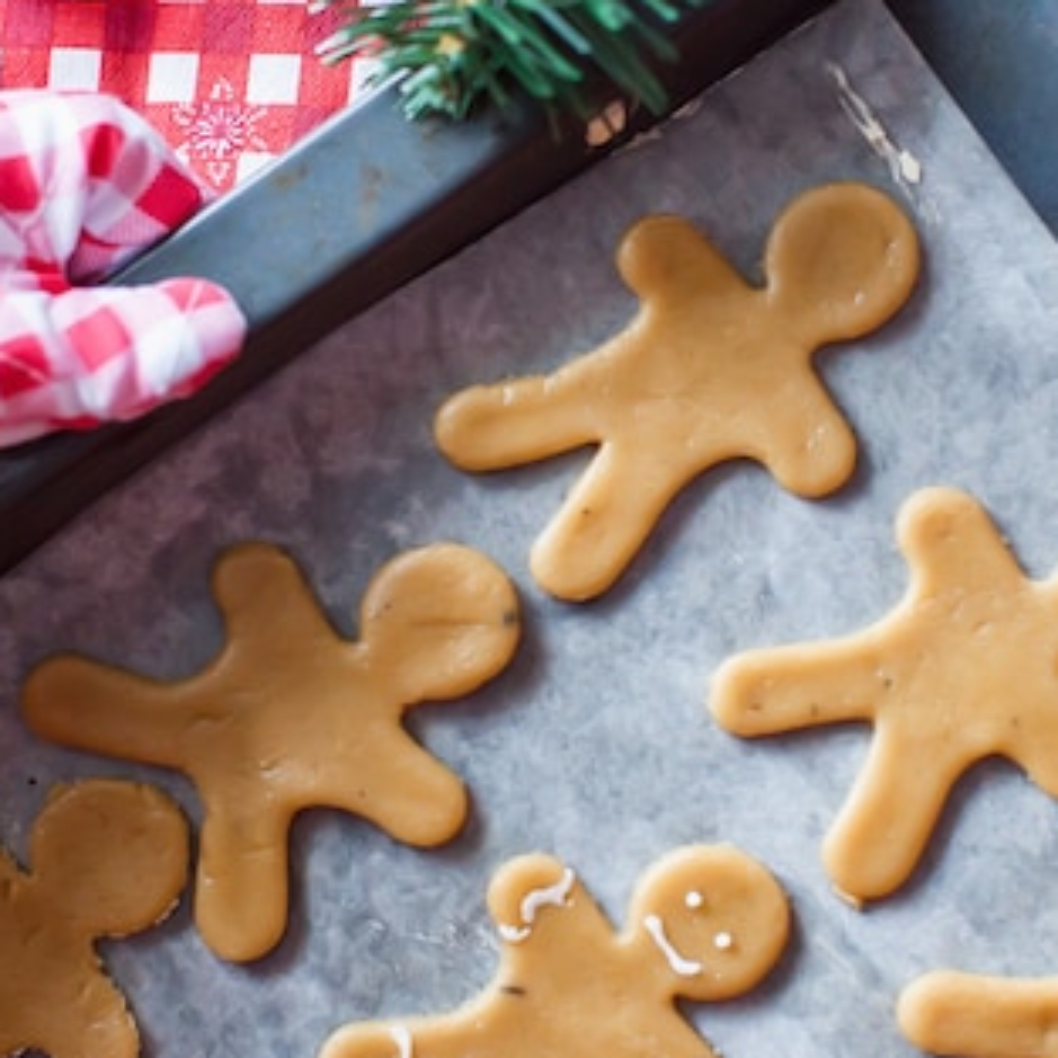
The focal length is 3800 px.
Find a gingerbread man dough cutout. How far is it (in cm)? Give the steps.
Position in the image: (295, 718)
Endpoints: (45, 738), (518, 610)
Apparent size = sqrt((518 - 45)**2 + (738 - 610)**2) = 490 px
True size ~ 9.8 cm
Distance = focal length * true size / apparent size = 3800 * 9.8 / 490 = 76.0 cm
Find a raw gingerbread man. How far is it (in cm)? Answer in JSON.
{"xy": [975, 670], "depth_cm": 75.7}
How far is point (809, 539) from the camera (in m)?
0.767
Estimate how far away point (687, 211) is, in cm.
77.1
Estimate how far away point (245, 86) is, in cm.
78.9
